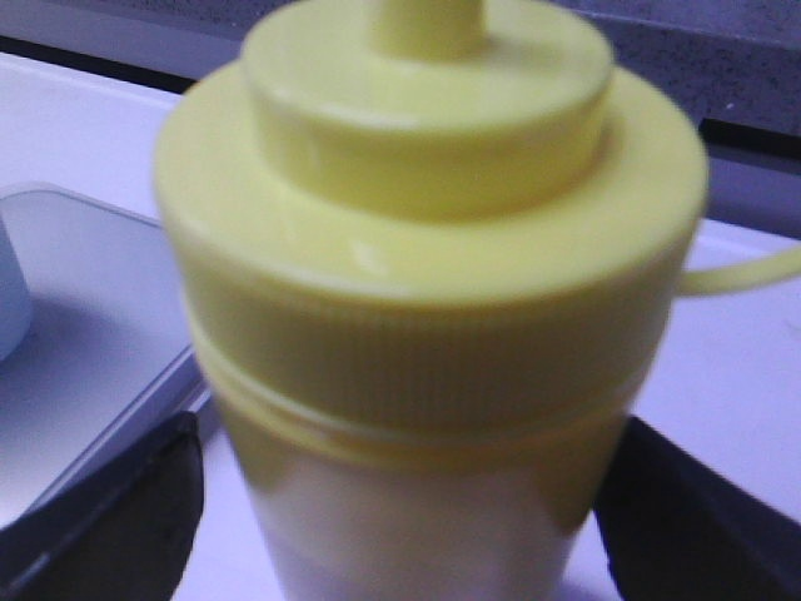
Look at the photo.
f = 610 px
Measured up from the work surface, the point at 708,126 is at 44 mm.
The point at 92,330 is 36 mm above the work surface.
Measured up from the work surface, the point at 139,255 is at 36 mm.
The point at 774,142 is 41 mm above the work surface.
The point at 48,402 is 35 mm above the work surface.
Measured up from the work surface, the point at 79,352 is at 36 mm.
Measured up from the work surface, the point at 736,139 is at 39 mm.
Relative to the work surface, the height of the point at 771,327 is 0 mm.
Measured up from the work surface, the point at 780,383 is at 0 mm.
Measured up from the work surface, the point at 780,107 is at 69 mm.
